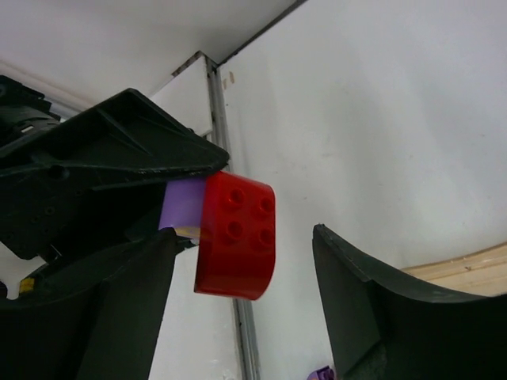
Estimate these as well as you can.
More than 8 cm wide: is that true of the tiny bright red plastic brick? Return JSON.
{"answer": false}
Measure the tiny bright red plastic brick for me, longest side. Answer in centimetres. Return JSON.
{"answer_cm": 5.5}
Let me know the depth of the tiny bright red plastic brick. Answer in centimetres. Return JSON.
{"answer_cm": 13.7}
